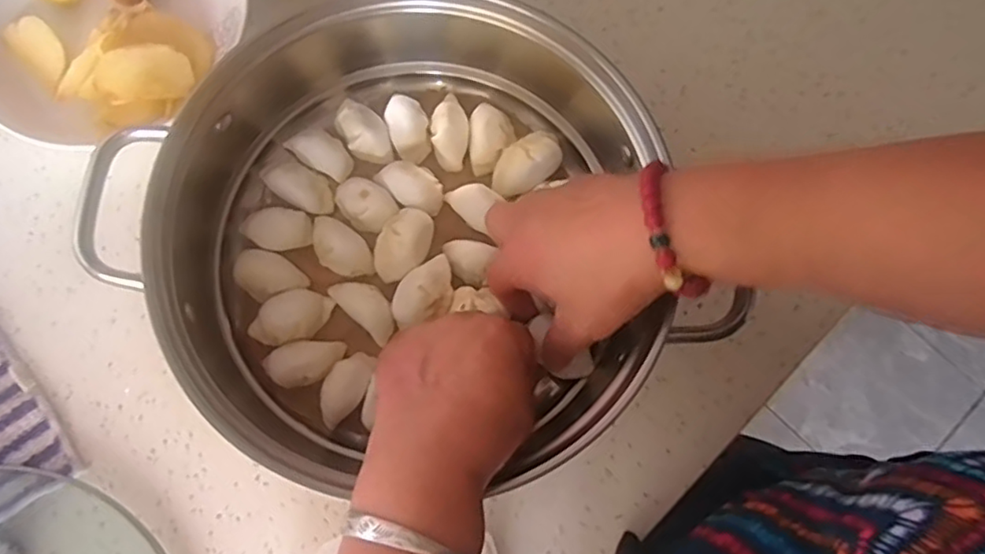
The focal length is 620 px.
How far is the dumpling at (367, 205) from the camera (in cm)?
40.0
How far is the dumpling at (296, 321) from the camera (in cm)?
38.1
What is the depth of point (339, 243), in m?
0.381
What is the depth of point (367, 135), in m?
0.399
